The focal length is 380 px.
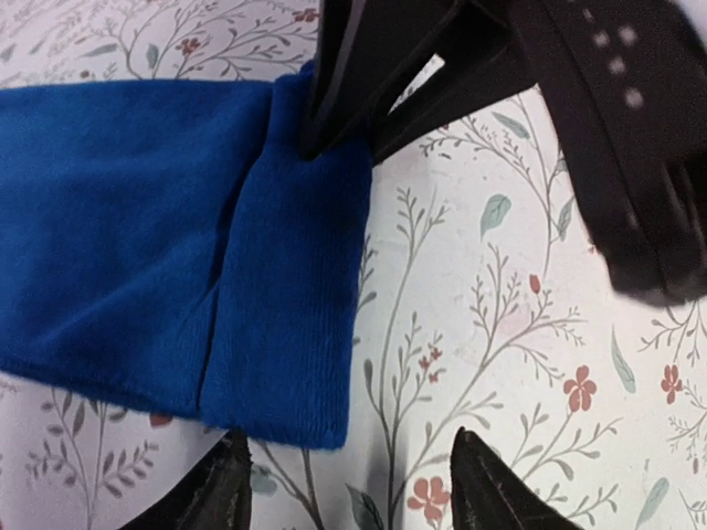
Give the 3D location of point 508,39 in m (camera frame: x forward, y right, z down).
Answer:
(0.081, 0.041, -0.058)

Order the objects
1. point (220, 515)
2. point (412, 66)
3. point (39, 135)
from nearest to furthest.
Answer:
1. point (220, 515)
2. point (412, 66)
3. point (39, 135)

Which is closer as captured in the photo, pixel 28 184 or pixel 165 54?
pixel 28 184

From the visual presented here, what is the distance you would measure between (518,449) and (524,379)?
0.027 meters

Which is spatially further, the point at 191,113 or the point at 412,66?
the point at 191,113

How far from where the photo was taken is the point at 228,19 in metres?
0.196

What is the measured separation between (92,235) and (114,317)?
0.121 feet

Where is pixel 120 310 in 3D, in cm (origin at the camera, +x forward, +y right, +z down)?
(10.9, -7.7, 1.7)

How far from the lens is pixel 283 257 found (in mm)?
118

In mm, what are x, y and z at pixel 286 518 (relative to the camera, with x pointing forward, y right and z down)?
(101, -21, 83)

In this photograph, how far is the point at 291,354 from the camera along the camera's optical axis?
0.354 ft

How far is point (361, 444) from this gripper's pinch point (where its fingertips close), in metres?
0.021

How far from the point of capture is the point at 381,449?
0.113 meters

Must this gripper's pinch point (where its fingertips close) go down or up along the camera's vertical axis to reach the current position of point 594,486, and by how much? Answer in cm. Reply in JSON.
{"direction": "down", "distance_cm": 3.9}

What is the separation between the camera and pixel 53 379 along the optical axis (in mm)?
102

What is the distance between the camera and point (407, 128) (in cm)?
11.4

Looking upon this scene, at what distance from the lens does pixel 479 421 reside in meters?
0.119

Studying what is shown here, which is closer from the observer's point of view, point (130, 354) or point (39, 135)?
point (130, 354)

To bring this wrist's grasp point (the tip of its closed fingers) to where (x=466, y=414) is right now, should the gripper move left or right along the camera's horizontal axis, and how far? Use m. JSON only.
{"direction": "right", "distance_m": 0.040}

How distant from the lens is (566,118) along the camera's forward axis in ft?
0.121

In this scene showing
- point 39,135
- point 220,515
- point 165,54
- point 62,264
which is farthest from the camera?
point 165,54

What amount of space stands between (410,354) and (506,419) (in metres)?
0.044

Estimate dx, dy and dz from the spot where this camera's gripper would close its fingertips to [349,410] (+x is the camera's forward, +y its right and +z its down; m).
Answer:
(0.024, -0.001, -0.002)

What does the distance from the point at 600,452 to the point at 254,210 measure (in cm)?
16.3

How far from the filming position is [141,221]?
12.5 cm

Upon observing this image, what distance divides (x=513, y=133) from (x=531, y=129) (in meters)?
0.015
